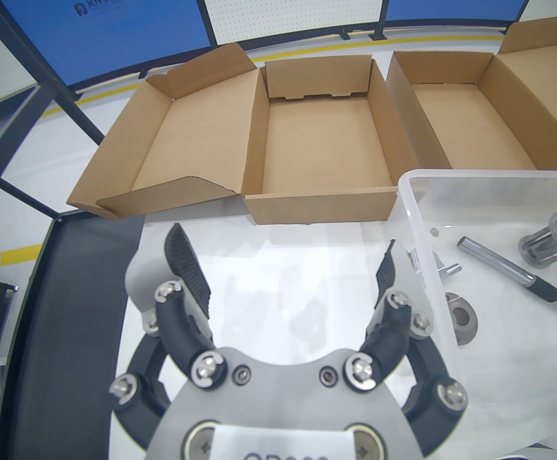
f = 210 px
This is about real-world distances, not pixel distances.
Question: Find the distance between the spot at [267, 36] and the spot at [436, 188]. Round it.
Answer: 1.10 meters.

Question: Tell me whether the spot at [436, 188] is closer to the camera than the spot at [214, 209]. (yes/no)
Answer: Yes.

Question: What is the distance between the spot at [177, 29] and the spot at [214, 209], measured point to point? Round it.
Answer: 1.05 meters.

